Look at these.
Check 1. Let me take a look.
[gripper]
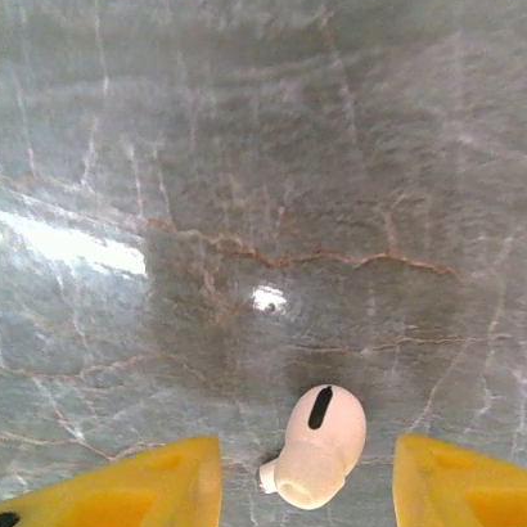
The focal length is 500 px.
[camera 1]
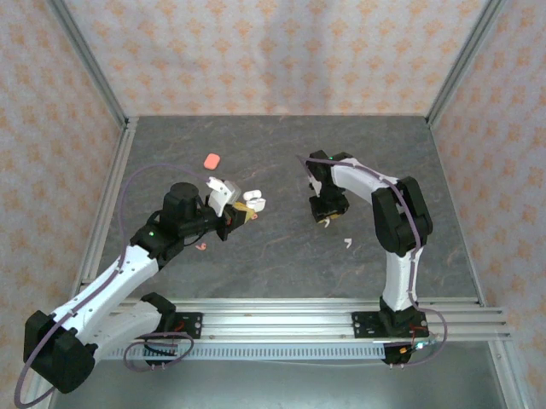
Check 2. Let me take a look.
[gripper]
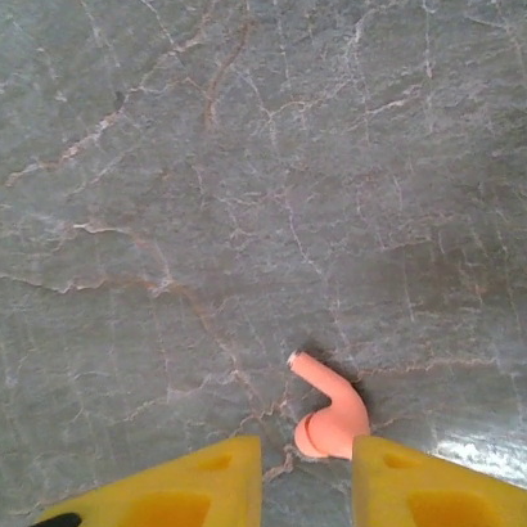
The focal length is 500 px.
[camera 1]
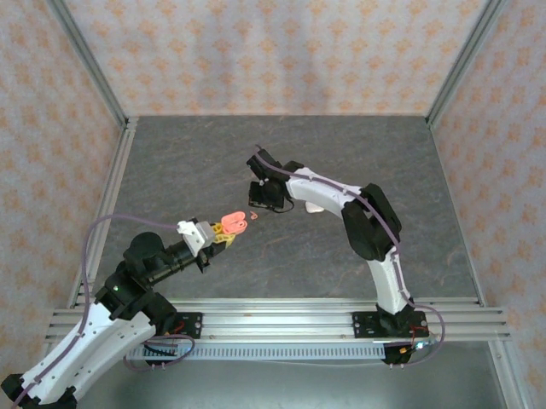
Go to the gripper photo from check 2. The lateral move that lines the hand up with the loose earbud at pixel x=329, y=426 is 6 millimetres to the right.
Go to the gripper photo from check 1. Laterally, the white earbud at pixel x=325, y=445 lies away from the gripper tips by 3 millimetres to the right.
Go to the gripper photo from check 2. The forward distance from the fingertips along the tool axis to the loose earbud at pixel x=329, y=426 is 35 millimetres.
